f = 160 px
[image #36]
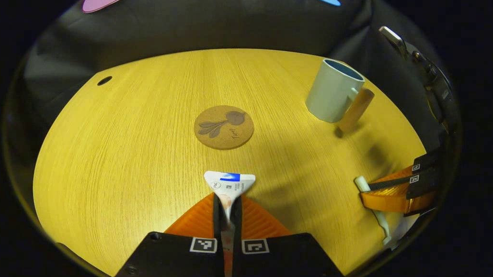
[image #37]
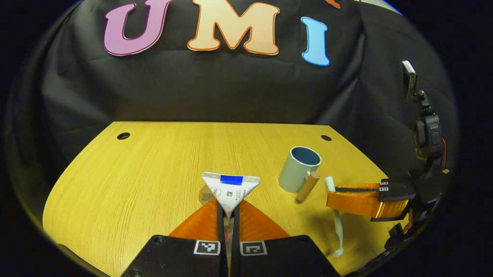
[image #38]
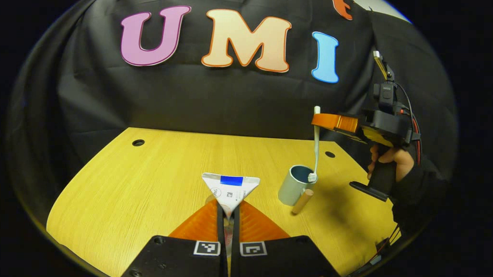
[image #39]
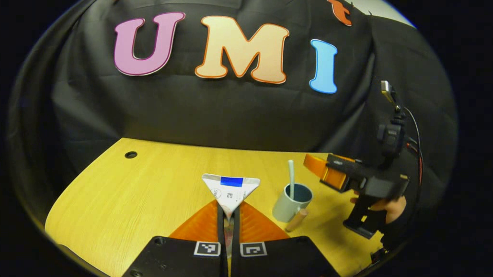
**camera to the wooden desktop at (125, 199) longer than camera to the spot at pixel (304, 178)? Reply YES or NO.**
NO.

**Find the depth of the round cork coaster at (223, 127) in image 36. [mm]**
227

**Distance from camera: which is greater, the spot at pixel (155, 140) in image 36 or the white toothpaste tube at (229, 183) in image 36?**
spot at pixel (155, 140) in image 36

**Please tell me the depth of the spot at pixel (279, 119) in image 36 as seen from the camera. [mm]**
259

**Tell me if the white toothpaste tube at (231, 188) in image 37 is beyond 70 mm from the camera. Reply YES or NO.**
YES.

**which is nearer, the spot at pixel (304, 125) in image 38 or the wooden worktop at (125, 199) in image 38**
wooden worktop at (125, 199) in image 38

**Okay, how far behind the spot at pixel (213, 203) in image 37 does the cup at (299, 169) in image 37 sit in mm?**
188

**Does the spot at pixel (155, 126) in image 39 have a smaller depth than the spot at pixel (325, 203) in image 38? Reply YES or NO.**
NO.

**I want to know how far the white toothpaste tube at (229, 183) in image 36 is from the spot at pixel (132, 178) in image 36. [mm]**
138

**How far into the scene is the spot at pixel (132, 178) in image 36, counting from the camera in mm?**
159

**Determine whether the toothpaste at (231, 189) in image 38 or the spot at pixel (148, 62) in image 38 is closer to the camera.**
toothpaste at (231, 189) in image 38

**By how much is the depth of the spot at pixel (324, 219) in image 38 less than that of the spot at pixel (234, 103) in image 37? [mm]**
286

